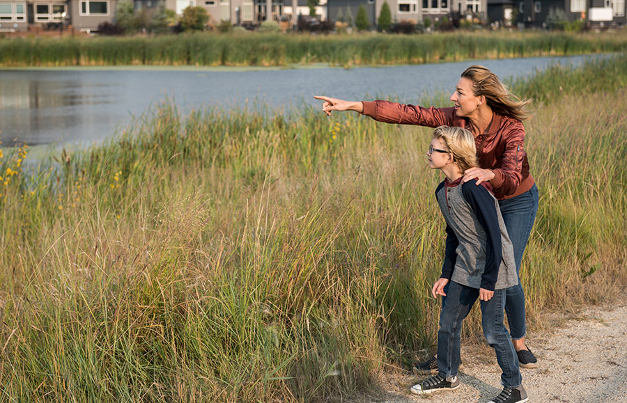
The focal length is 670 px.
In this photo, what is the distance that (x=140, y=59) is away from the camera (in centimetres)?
3262

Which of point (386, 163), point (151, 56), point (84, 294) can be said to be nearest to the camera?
point (84, 294)

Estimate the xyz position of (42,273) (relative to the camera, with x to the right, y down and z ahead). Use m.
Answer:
(-1.75, 0.47, 4.34)

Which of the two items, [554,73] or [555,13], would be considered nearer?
[554,73]

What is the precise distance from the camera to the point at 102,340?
3311mm

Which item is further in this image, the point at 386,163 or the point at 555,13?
the point at 555,13

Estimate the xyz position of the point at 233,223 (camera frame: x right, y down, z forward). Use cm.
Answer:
(-60, 16, 505)

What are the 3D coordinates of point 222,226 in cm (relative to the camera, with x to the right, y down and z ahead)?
(-68, 19, 499)

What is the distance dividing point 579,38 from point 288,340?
125 ft

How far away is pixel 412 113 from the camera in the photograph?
3.65 m

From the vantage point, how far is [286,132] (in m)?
10.0

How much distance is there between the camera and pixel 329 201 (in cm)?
475

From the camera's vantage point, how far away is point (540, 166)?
19.3ft

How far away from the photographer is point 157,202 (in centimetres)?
645

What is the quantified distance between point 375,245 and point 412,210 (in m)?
0.75

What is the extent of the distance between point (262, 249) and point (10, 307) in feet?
4.70

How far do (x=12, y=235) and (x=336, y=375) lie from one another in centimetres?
325

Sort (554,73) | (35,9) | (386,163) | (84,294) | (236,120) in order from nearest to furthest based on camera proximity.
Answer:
(84,294) < (386,163) < (236,120) < (554,73) < (35,9)

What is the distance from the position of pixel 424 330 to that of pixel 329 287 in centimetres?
64

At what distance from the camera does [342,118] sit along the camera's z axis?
10.4m

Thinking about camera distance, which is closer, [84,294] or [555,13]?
[84,294]

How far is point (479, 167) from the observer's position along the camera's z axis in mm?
3275

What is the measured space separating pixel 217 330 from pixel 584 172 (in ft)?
12.8
